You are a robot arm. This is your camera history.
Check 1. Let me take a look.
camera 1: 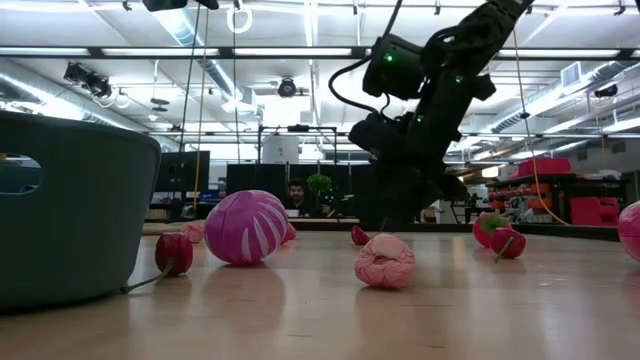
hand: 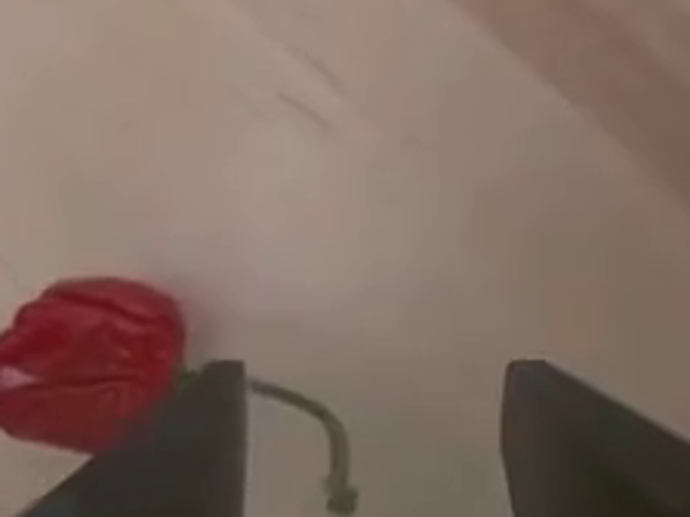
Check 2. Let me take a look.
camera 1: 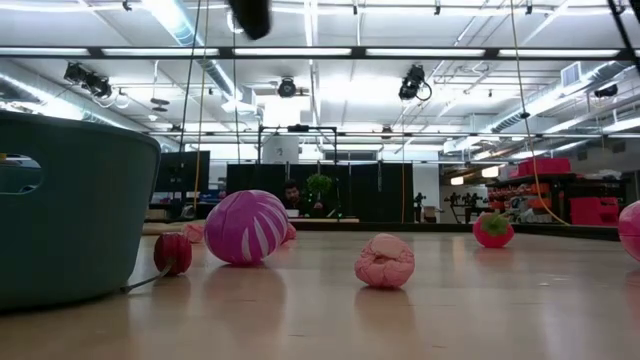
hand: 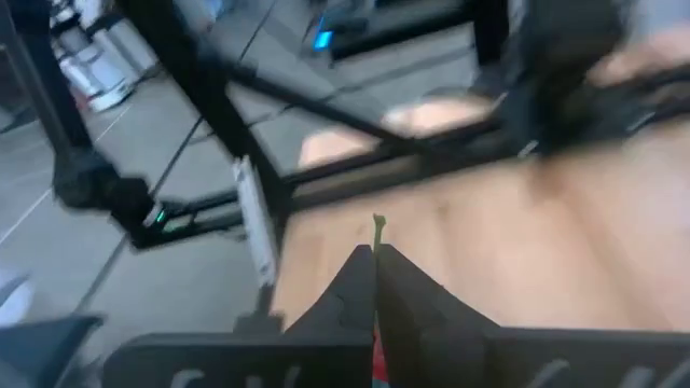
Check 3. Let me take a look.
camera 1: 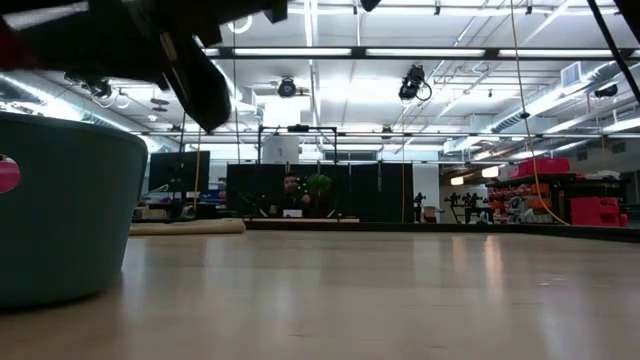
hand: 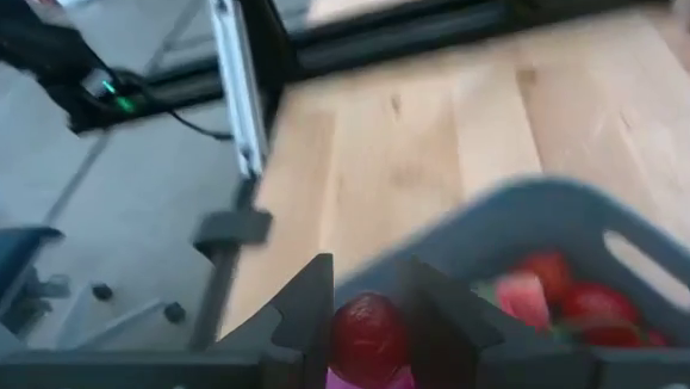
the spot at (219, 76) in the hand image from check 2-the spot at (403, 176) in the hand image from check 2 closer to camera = the spot at (219, 76) in the hand image from check 2
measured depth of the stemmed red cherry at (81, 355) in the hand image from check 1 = 12.5cm
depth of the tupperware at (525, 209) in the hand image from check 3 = 16.8cm
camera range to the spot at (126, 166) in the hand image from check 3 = 183.1cm
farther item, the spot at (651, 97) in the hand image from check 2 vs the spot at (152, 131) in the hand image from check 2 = the spot at (152, 131) in the hand image from check 2
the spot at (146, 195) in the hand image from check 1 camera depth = 14.0cm
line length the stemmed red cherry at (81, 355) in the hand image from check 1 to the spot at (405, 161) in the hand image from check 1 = 4.9cm
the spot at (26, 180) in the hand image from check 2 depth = 335.4cm
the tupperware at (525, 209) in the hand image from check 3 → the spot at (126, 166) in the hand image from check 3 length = 201.8cm
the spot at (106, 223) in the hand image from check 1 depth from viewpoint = 14.1cm
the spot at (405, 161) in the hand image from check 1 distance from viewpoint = 13.2cm
